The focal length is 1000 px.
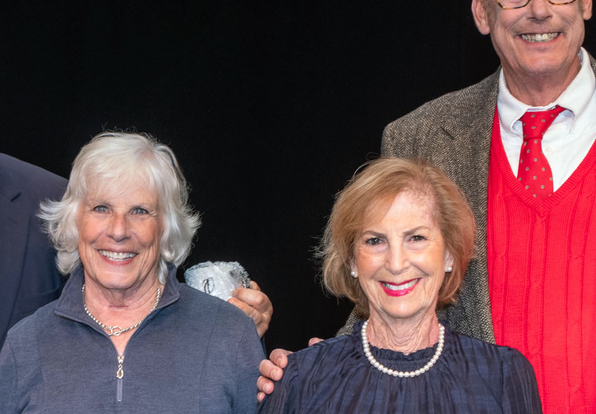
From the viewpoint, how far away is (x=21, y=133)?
15.0ft

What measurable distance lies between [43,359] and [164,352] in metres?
0.24

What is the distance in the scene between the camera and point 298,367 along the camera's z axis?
5.86ft

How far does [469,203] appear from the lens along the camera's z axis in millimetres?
2119

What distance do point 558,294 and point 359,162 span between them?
98.5 inches

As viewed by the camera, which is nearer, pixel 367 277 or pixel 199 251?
pixel 367 277

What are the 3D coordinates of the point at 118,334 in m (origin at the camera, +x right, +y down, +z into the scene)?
(-0.36, 0.26, 1.98)

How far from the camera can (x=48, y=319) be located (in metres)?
1.99

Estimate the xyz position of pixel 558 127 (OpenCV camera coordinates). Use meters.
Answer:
(0.54, -0.16, 2.14)

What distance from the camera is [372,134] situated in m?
4.47

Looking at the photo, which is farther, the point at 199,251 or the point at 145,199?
the point at 199,251

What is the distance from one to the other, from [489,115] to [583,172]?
25 centimetres

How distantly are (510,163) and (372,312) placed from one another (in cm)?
53

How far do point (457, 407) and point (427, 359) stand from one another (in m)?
0.11

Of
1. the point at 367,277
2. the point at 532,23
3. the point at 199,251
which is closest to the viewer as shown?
the point at 367,277

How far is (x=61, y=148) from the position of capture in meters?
4.57

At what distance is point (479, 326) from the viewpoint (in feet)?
6.71

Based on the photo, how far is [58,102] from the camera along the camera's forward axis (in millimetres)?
4569

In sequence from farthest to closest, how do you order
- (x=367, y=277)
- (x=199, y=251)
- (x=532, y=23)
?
(x=199, y=251) → (x=532, y=23) → (x=367, y=277)

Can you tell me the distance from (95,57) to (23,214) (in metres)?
2.40

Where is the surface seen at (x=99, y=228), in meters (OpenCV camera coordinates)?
(-0.40, 0.04, 1.98)

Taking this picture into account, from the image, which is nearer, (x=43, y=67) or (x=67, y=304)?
(x=67, y=304)

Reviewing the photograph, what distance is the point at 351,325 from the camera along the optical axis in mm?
2077
